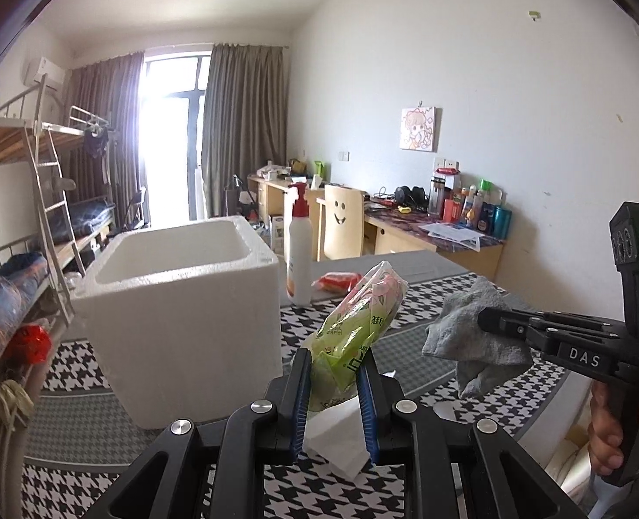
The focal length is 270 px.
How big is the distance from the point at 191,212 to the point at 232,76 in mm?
2044

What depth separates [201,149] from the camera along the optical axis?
3187 millimetres

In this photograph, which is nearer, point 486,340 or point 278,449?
point 278,449

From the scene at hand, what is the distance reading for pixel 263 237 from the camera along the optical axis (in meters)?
2.65

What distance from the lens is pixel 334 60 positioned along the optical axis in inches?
87.20

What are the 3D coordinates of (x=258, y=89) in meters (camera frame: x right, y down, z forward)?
(-0.885, -2.420, 3.184)

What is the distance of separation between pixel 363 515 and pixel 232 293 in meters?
0.21

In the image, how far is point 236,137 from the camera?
3.33 m

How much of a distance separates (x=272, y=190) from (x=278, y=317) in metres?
2.60

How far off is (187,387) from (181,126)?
3.92 metres

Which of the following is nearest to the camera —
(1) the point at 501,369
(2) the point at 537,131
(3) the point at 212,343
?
(1) the point at 501,369

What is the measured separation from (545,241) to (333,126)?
2.16 metres

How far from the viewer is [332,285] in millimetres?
493

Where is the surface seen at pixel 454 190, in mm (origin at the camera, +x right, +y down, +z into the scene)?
(717, -390, 1283)

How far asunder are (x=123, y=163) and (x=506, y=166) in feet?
12.79

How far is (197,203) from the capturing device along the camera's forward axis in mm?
3531

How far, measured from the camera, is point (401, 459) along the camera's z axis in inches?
2.27

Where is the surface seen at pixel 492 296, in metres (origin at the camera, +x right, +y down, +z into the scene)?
(0.137, 0.027, 0.180)

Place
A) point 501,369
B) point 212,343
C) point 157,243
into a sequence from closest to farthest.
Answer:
point 501,369 → point 212,343 → point 157,243

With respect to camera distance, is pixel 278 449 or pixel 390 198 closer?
pixel 278 449

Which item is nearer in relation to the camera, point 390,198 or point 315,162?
point 390,198

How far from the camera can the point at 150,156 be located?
2975mm

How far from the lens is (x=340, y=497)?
157 mm
